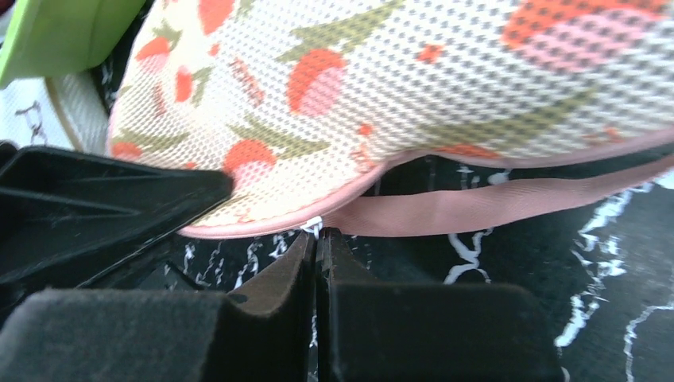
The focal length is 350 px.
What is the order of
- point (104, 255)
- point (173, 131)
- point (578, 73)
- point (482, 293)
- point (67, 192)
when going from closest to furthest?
point (482, 293), point (578, 73), point (104, 255), point (67, 192), point (173, 131)

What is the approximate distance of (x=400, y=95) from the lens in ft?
0.377

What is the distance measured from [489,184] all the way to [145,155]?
0.530 ft

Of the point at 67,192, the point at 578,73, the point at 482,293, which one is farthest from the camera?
the point at 67,192

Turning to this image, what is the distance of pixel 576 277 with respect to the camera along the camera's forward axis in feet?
0.460

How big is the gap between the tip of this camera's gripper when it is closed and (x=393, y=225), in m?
0.042

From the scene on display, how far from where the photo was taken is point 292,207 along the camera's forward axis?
0.134 m

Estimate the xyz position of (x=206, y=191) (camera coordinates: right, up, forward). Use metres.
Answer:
(-0.053, 0.001, 0.140)

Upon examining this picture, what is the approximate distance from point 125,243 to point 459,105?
12.2cm

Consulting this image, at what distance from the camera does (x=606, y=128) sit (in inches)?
3.78

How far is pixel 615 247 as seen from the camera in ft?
0.429

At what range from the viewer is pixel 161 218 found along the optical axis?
0.128 meters

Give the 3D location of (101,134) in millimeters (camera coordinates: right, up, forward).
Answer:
(-214, 54, 309)

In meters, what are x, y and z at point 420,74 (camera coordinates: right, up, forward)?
(0.027, 0.039, 0.111)

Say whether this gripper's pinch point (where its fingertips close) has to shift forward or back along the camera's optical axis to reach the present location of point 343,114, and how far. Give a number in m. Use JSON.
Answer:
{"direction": "back", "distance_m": 0.022}

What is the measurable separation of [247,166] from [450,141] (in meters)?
0.083

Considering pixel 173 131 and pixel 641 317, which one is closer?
pixel 641 317

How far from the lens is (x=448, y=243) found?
168mm

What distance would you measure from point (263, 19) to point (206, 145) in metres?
0.060

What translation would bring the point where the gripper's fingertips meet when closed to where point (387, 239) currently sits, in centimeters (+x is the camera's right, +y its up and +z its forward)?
(3.5, -0.7, 3.7)

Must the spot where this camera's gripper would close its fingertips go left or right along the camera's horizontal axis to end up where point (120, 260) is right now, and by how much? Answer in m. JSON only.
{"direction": "left", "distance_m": 0.070}

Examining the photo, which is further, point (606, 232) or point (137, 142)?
point (137, 142)

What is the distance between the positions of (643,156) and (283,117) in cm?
13.3

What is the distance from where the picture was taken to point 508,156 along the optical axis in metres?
0.112

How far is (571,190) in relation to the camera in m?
0.133

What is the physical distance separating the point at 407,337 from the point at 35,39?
0.995 feet

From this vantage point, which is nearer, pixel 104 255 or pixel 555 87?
pixel 555 87
